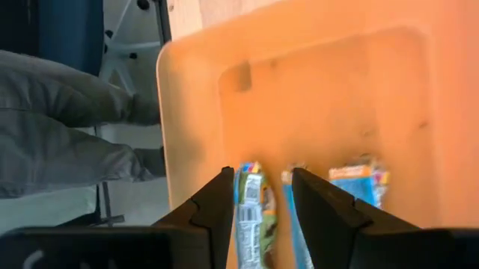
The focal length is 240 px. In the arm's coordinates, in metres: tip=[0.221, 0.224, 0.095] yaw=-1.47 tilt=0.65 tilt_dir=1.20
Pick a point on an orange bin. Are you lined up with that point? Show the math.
Orange bin: pixel (322, 81)
Going straight down, the gripper lands at: (324, 151)
Gap right in the picture ≈ -0.004 m
Gap up in the picture ≈ 0.055 m
Picture right, in the arm's axes = (cos(yaw), sin(yaw)) = (cos(-1.47), sin(-1.47)) = (0.101, -0.995)
Picture up, in the arm's axes = (-sin(yaw), cos(yaw)) = (0.995, 0.101)
Move = gap right × picture right + gap up × picture up = -0.004 × (0.101, -0.995) + 0.055 × (0.995, 0.101) = (0.054, 0.010) m
New position = tip + move = (0.221, 0.224) + (0.054, 0.010) = (0.275, 0.234) m
Distance to move = √(0.054² + 0.010²) = 0.055 m
Lined up (within 0.02 m)? 0.055 ≥ 0.02, so no
